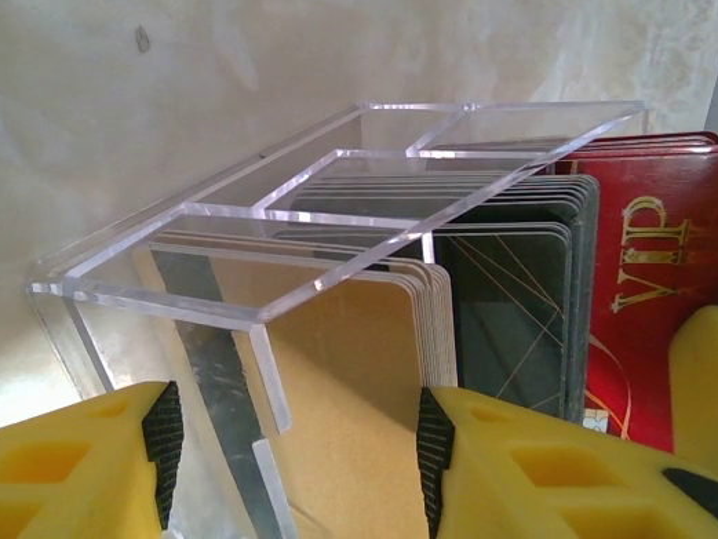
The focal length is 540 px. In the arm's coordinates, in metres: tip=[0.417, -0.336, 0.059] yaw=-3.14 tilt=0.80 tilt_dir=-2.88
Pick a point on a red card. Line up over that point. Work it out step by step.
Red card: at (671, 204)
Going straight down, the gripper lands at: (258, 385)
Offset right in the picture ≈ 0.065 m
Offset up in the picture ≈ 0.032 m
Picture right, in the arm's axes = (cos(yaw), sin(yaw)) = (cos(-3.14), sin(-3.14)) = (-1.000, -0.002)
Picture up, in the arm's axes = (-sin(yaw), cos(yaw)) = (0.002, -1.000)
Move = offset right × picture right + offset up × picture up = 0.065 × (-1.000, -0.002) + 0.032 × (0.002, -1.000) = (-0.065, -0.032) m
New position = tip + move = (0.417, -0.336) + (-0.065, -0.032) = (0.352, -0.368) m
Length of the move = √((-0.065)² + (-0.032)²) = 0.072 m
Lined up already (within 0.02 m)? 0.072 ≥ 0.02, so no
